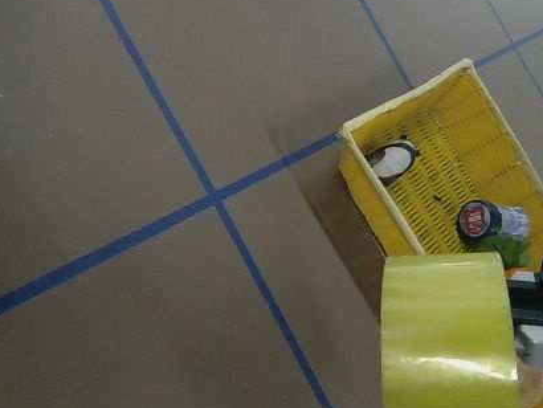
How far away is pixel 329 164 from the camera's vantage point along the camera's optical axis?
0.65 m

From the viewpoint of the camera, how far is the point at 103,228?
0.45 m

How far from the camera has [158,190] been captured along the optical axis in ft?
1.62

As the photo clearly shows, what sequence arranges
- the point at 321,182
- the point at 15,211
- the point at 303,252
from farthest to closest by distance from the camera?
1. the point at 321,182
2. the point at 303,252
3. the point at 15,211

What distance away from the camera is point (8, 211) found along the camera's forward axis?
0.41 meters

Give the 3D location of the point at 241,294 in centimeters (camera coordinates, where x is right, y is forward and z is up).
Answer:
(-2.5, 51.3, -7.5)

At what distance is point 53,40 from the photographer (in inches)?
18.71

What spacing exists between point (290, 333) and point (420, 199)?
274 mm

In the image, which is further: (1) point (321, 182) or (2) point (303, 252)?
(1) point (321, 182)

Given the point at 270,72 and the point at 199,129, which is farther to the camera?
the point at 270,72

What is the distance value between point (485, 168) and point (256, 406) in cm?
46.1

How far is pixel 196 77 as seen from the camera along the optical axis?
1.850ft

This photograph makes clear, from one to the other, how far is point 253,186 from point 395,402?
337mm

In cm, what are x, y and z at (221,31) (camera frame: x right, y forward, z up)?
(-5.0, 60.7, 17.3)

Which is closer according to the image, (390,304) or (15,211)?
(390,304)

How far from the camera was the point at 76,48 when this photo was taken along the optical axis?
1.595 feet

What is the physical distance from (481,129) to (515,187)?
85 millimetres

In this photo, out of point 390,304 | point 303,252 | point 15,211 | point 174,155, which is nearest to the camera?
point 390,304

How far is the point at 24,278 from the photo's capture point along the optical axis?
39.9 centimetres

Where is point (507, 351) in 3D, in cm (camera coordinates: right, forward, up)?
(9.2, 24.6, -5.7)

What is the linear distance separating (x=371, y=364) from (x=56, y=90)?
37.0cm

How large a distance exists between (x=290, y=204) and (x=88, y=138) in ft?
0.68

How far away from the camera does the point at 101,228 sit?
1.470 ft
